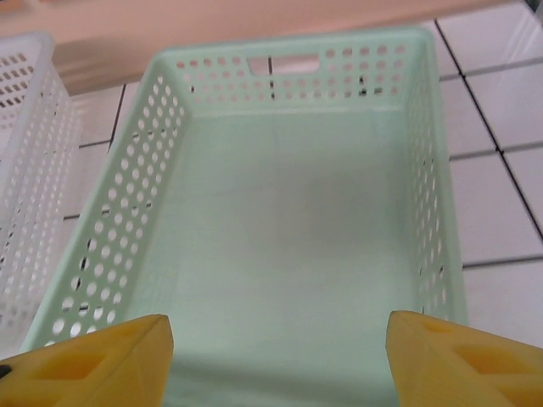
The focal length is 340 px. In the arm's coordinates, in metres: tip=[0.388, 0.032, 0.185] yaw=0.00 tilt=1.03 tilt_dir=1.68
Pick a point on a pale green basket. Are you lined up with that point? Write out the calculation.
Pale green basket: pixel (288, 42)
Spot straight below the gripper: (324, 381)
Error right in the image ≈ 0.000 m
Error up in the image ≈ 0.261 m
Image right, in the arm's axes = (cos(yaw), sin(yaw)) = (cos(0.00), sin(0.00)) = (1.000, 0.000)
Image up, in the arm's axes = (-sin(yaw), cos(yaw)) = (0.000, 1.000)
Move = error right × image right + error up × image up = 0.000 × (1.000, 0.000) + 0.261 × (0.000, 1.000) = (0.000, 0.261) m
New position = tip + move = (0.388, 0.032) + (0.000, 0.261) = (0.388, 0.293) m
Length of the move = √(0.000² + 0.261²) = 0.261 m
Lined up (within 0.02 m)? 0.261 ≥ 0.02, so no
